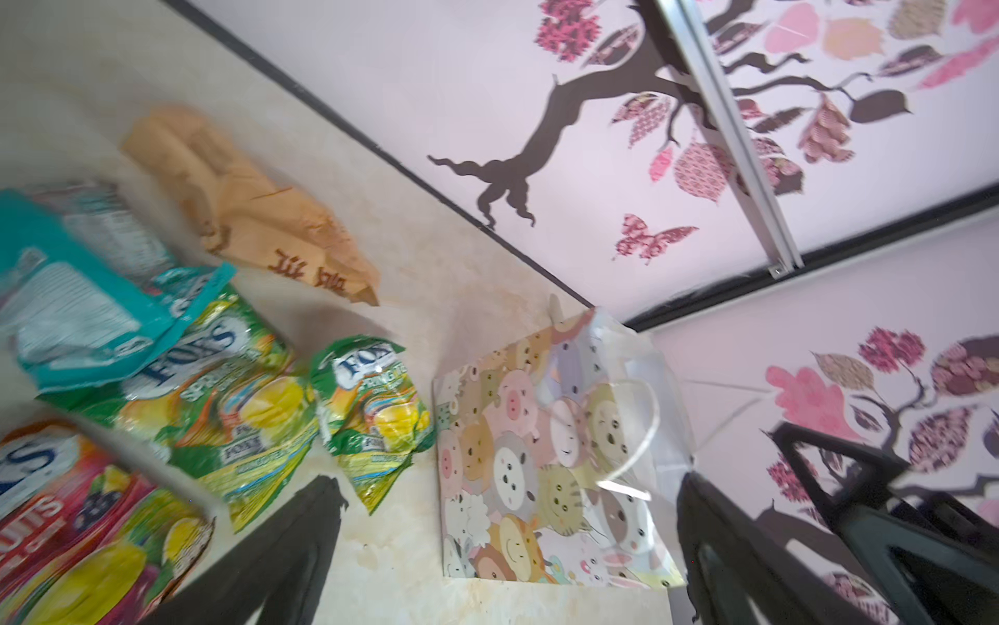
Carrying the tan packet seen at x=265, y=226 to the teal packet seen at x=95, y=337 means a horizontal move to the left in the frame.
Looking at the image, the teal packet seen at x=95, y=337 is positioned relative to the tan packet seen at x=265, y=226 in this vertical direction: down.
